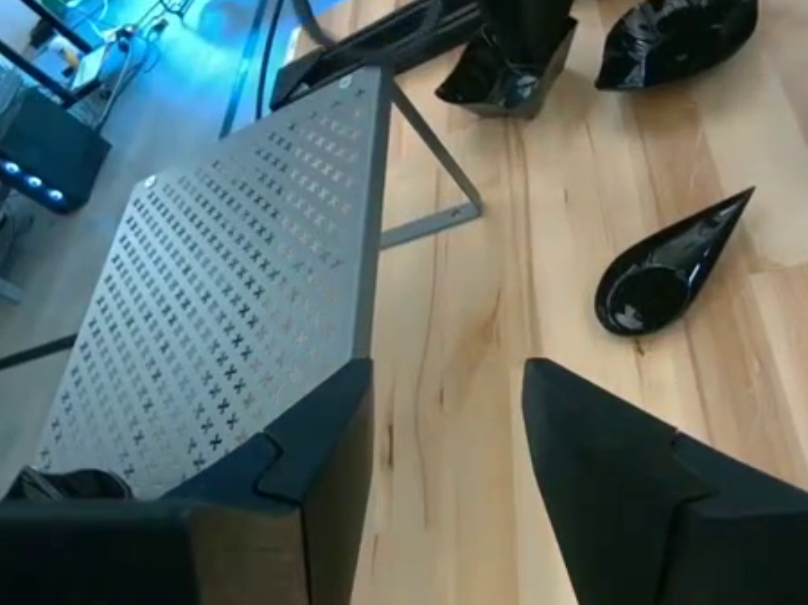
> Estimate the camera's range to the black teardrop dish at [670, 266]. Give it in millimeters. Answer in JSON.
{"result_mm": 300}
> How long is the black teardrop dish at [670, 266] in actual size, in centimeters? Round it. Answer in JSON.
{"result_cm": 8}
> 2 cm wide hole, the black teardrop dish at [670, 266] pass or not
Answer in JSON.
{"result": false}
